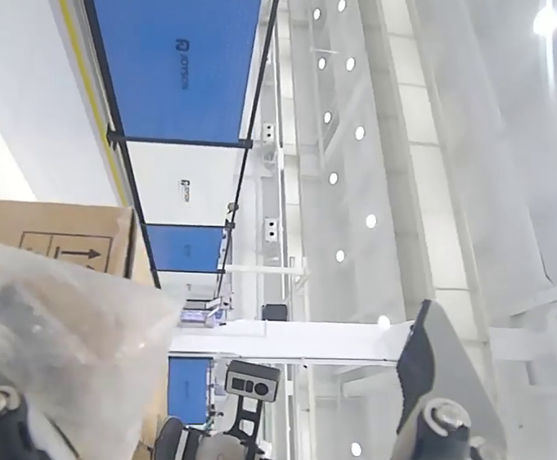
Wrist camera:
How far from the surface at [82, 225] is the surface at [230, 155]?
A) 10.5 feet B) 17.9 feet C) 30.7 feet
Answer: A
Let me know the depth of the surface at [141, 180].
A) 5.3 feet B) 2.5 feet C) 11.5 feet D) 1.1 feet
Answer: C
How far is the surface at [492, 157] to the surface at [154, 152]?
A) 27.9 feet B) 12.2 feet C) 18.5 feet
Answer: B
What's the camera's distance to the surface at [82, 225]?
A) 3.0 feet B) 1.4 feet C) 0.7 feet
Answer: C
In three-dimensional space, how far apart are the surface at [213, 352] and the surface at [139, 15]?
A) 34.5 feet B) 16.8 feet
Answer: B
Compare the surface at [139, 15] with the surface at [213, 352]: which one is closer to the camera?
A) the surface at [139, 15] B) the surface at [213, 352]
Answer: A
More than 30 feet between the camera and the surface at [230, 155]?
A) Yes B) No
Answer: B
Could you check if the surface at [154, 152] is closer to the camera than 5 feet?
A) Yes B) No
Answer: B
